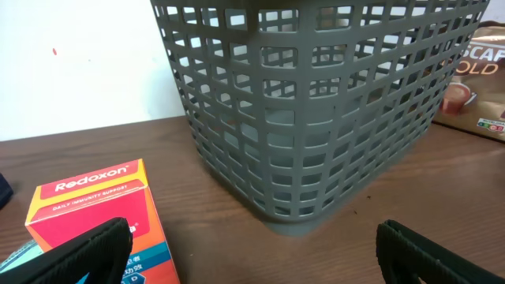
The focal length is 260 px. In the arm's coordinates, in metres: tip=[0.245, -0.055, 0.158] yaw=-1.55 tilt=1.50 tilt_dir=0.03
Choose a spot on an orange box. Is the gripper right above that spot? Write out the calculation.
Orange box: at (87, 209)
Where the gripper would land: below the picture
Error right in the picture: about -0.104 m
Error up in the picture: about 0.049 m
Picture right, in the arm's axes = (cos(yaw), sin(yaw)) = (cos(-1.55), sin(-1.55)) = (0.021, -1.000)
Picture up, in the arm's axes = (-sin(yaw), cos(yaw)) = (1.000, 0.021)
Move = error right * picture right + error up * picture up = -0.104 * (0.021, -1.000) + 0.049 * (1.000, 0.021) = (0.047, 0.105) m
Target = tip + move = (0.245, -0.055) + (0.047, 0.105) = (0.292, 0.050) m
Distance to move = sqrt(0.047^2 + 0.105^2) = 0.115 m
Lined up (within 0.02 m)? 0.115 >= 0.02, so no
